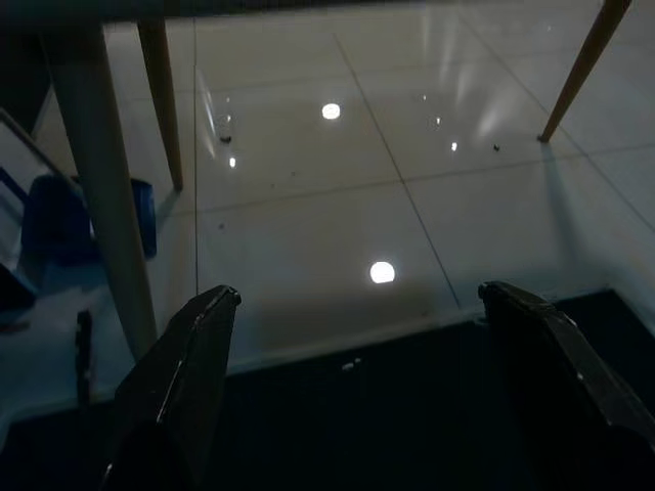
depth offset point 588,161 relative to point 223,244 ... 17.6 centimetres
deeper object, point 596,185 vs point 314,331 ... Point 596,185
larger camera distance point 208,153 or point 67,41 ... Point 208,153
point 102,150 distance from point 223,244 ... 65.1 centimetres
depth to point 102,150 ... 41.2 centimetres
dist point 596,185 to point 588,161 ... 10.3 centimetres
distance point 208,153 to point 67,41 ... 94.2 centimetres
